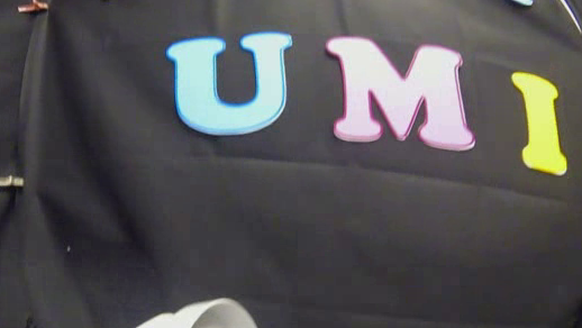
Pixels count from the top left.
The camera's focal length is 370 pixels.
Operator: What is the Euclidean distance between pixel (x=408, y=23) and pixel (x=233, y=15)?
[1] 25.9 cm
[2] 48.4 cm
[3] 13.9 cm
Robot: 2
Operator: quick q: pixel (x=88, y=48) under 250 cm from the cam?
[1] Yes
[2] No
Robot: 1
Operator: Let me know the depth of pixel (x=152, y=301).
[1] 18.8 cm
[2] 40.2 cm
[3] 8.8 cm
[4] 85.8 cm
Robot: 4
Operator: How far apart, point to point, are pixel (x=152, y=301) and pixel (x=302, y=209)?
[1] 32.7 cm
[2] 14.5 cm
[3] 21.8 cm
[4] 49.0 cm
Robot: 4
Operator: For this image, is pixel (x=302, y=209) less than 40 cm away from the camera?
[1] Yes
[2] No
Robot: 2
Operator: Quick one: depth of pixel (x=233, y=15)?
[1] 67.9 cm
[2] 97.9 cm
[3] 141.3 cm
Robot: 2
